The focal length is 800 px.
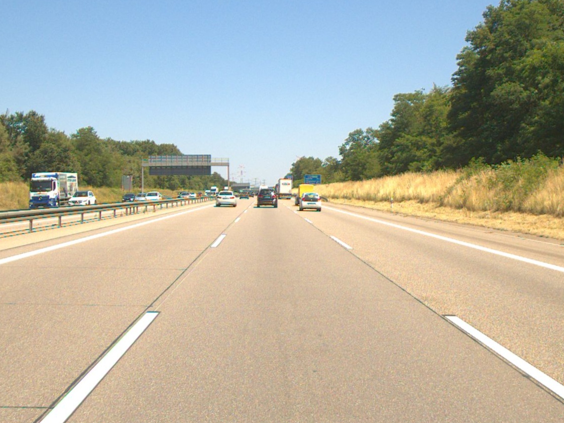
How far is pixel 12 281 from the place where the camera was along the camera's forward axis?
43.0 ft

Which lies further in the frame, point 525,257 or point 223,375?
point 525,257

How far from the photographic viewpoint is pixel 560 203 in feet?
110

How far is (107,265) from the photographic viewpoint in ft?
52.4

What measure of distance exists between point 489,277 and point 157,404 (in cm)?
1004

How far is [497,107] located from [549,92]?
583 centimetres

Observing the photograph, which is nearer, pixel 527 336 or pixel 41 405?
pixel 41 405

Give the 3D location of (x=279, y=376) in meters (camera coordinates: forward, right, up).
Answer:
(6.63, -0.02, -1.29)

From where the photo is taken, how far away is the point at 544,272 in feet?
51.8

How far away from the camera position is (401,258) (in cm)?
1868

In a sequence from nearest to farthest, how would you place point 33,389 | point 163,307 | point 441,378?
point 33,389
point 441,378
point 163,307

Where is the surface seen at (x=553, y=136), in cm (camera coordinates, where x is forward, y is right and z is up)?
(6878, 2335, 618)

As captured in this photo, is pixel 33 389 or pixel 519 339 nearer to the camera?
pixel 33 389

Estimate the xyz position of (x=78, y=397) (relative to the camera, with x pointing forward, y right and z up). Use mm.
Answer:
(6173, -1548, -1348)

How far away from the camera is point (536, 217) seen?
34.5m

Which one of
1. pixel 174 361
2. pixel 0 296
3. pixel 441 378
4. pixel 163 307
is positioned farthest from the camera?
pixel 0 296

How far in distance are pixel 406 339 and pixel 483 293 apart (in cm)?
422

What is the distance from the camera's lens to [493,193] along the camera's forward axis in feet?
146

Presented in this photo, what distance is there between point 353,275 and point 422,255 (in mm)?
5434

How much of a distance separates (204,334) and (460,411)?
11.7ft

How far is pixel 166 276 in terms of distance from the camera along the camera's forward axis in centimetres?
1414

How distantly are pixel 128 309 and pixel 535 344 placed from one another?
4950 millimetres

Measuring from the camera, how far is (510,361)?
289 inches
